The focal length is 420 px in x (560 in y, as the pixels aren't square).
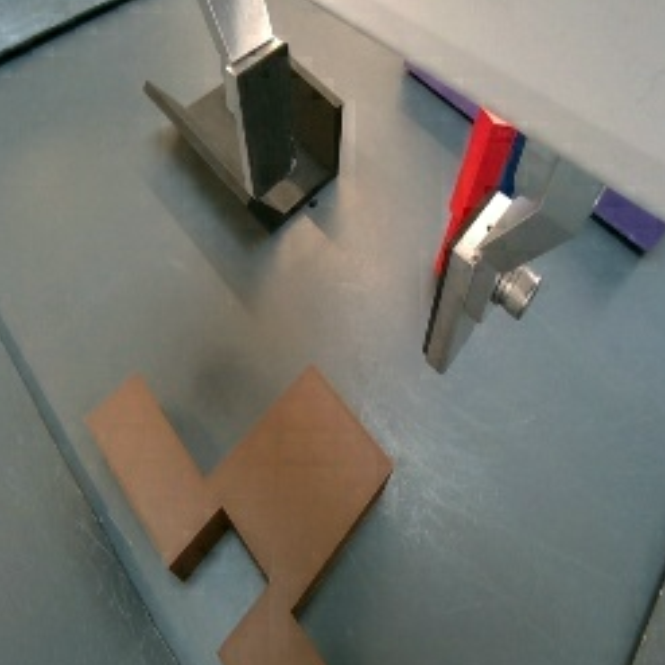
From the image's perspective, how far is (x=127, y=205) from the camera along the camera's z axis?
0.993ft

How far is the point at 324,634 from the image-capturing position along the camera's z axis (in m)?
0.202

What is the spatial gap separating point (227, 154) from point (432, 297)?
0.558 feet

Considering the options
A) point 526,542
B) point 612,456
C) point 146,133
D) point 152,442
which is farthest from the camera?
point 146,133

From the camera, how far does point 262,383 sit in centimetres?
25.3

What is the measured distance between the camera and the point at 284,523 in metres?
0.192

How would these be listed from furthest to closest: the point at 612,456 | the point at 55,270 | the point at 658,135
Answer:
the point at 55,270, the point at 612,456, the point at 658,135

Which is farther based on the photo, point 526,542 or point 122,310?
point 122,310

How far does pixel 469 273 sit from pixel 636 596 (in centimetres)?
20.0

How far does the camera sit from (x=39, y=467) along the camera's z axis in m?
0.208

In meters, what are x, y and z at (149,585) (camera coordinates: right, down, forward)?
(-0.091, 0.094, 0.205)

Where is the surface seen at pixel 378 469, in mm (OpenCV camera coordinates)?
(22, 50, 205)

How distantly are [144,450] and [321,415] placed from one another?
8.8 cm

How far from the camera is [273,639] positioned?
0.567ft

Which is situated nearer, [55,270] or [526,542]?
[526,542]

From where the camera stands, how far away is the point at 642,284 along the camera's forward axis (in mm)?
302

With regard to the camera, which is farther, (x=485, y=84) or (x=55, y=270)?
(x=55, y=270)

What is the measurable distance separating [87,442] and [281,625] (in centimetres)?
13.7

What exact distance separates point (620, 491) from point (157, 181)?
0.342m

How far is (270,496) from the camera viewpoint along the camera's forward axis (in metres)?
0.196

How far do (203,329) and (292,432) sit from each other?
9.1 cm

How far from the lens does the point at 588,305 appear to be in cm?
29.1

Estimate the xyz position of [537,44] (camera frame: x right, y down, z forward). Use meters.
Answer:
(0.030, -0.031, 0.061)
